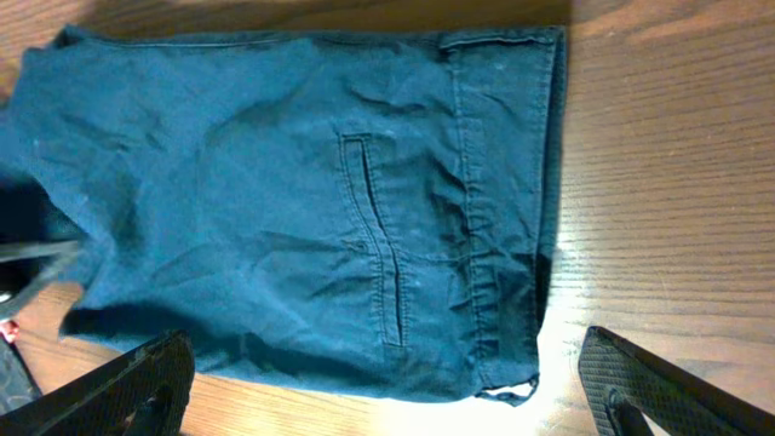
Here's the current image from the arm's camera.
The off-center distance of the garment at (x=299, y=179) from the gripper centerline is 54 mm to the left.
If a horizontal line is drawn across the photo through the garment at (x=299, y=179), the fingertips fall below it.
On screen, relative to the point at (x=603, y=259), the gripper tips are lower.
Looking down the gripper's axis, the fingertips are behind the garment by 164 mm.
